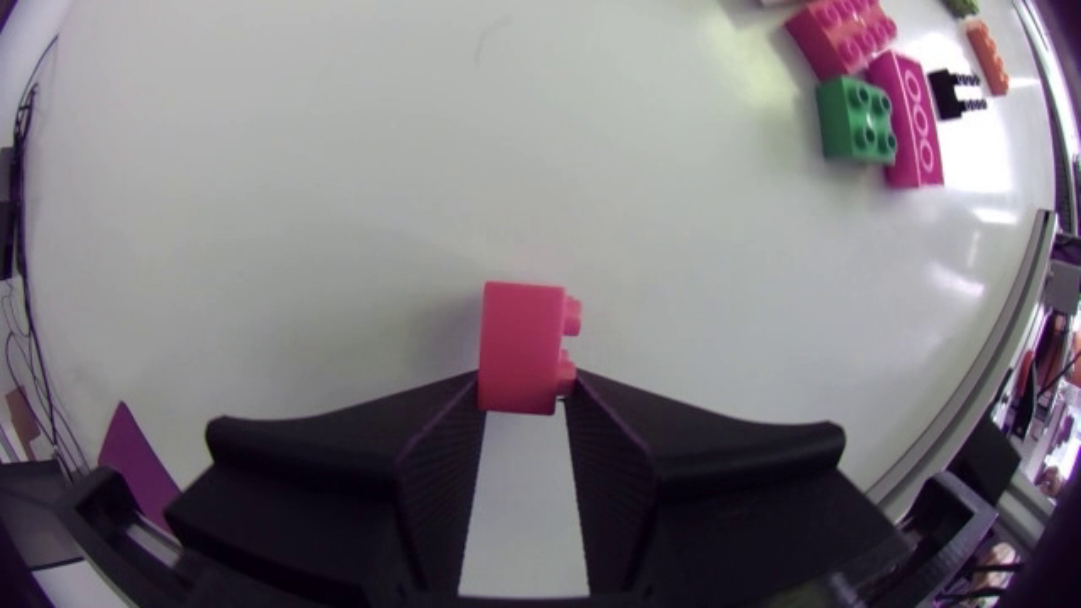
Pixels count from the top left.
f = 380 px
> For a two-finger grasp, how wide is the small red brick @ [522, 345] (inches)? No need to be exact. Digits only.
1
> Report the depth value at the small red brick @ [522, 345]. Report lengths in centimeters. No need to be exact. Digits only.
10
